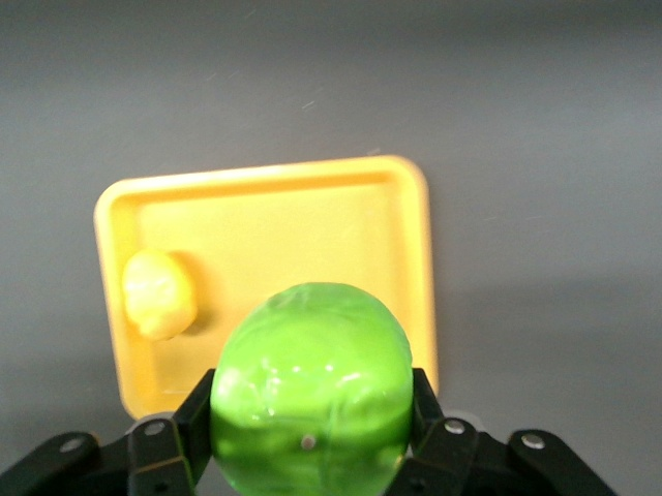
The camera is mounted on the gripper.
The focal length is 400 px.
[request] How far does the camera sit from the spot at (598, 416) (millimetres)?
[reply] 411 millimetres.
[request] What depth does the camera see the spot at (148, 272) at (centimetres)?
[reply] 36.8 centimetres.
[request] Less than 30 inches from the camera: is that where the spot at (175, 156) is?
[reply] Yes.
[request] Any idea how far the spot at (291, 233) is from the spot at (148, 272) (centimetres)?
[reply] 13.9 centimetres.
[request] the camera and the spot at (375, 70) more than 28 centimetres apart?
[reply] Yes.
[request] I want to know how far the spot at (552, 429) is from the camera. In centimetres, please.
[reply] 41.6 centimetres.
